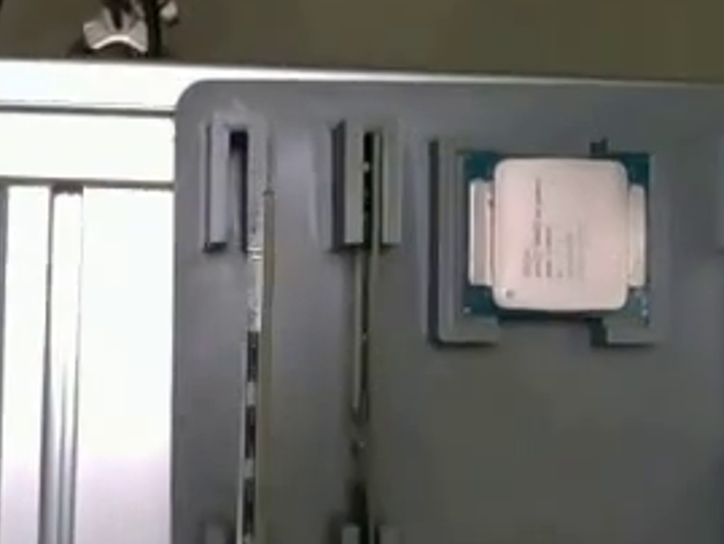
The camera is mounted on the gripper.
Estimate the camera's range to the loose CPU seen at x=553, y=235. 306 millimeters
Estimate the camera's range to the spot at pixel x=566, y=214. 307 millimeters
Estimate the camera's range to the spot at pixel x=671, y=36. 1287 millimeters
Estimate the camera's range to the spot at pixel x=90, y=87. 307 millimeters
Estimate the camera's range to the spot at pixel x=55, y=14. 1144 millimeters
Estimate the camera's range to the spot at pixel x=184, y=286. 297 millimeters
